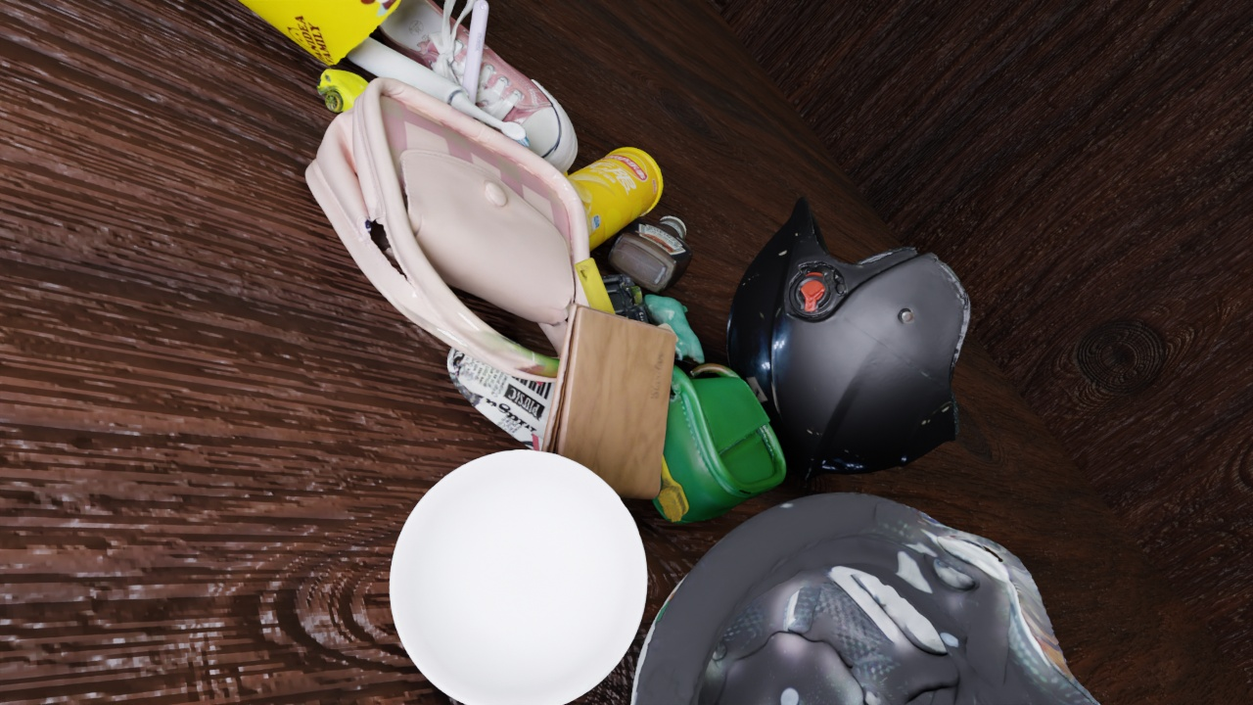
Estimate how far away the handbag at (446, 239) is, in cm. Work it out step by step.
Edges: (317, 154), (588, 300)
Actual span ≈ 20.5 cm
Span in the image = √((588 - 317)² + (300 - 154)²) = 308 px
Focal length ≈ 900 px
Distance from the camera = focal length × actual span / span in the image = 900 × 20.5 / 308 = 59.9 cm
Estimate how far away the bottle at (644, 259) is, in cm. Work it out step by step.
Edges: (607, 255), (691, 255)
Actual span ≈ 9.0 cm
Span in the image = 691 - 607 = 84 px
Distance from the camera = focal length × actual span / span in the image = 900 × 9.0 / 84 = 96.4 cm
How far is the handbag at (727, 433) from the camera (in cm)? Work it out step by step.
Edges: (711, 364), (711, 519)
Actual span ≈ 11.9 cm
Span in the image = 519 - 364 = 155 px
Distance from the camera = focal length × actual span / span in the image = 900 × 11.9 / 155 = 69.1 cm
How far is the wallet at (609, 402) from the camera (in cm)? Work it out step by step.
Edges: (651, 324), (620, 496)
Actual span ≈ 10.9 cm
Span in the image = √((651 - 620)² + (496 - 324)²) = 175 px
Distance from the camera = focal length × actual span / span in the image = 900 × 10.9 / 175 = 56.1 cm
